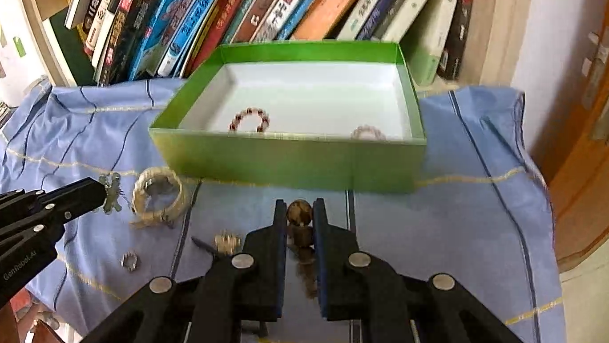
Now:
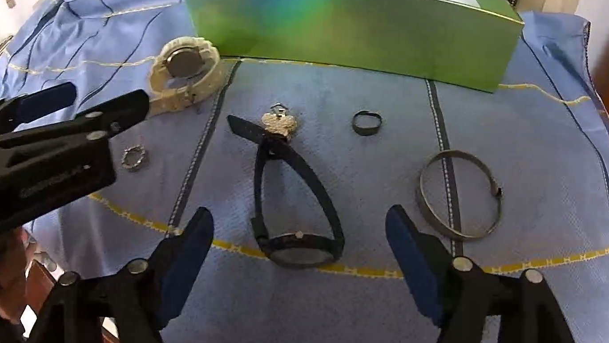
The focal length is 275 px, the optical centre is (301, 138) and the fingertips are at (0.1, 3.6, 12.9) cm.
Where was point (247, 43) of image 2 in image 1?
[204, 170]
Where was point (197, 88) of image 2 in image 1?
[169, 212]
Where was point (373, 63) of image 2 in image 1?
[302, 182]
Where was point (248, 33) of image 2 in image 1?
[203, 164]
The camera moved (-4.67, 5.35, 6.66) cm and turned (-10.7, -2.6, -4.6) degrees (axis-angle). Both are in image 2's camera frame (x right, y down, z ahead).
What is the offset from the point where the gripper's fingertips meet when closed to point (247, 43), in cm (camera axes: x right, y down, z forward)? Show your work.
In image 1: (204, 170)
Lens distortion: too large to triangulate
Depth ≈ 22.3 cm
Right of the camera ≈ -4.7 cm
Down from the camera ≈ -8.1 cm
Offset = (right, down, depth) − fingertips = (-4.7, -8.1, 22.3) − (0.1, 3.6, 12.9) = (-4.8, -11.7, 9.4) cm
Is that point where the fingertips would close? no
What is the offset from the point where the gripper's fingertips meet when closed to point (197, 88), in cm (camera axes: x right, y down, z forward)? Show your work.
In image 1: (169, 212)
Lens distortion: too large to triangulate
Depth ≈ 19.4 cm
Right of the camera ≈ -7.8 cm
Down from the camera ≈ -3.8 cm
Offset = (right, down, depth) − fingertips = (-7.8, -3.8, 19.4) − (0.1, 3.6, 12.9) = (-7.9, -7.4, 6.5) cm
Is that point where the fingertips would close? no
